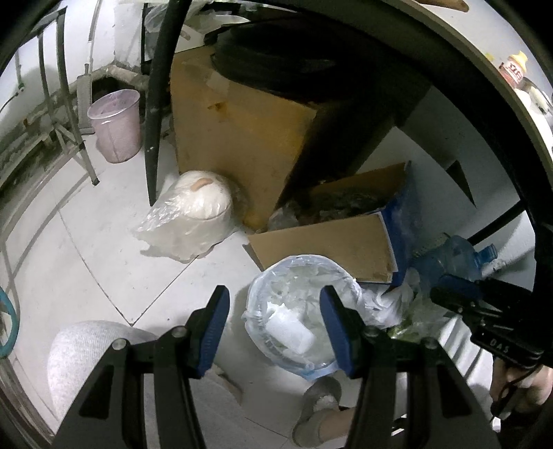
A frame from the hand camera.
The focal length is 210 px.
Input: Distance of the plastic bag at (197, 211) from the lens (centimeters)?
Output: 48.4
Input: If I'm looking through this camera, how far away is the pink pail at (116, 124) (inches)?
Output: 21.3
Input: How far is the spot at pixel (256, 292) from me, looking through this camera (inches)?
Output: 15.0
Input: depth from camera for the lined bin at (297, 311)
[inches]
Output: 20.9
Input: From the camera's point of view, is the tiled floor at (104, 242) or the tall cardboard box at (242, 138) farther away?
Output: tiled floor
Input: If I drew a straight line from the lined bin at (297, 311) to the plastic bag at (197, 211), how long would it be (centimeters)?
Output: 35.8
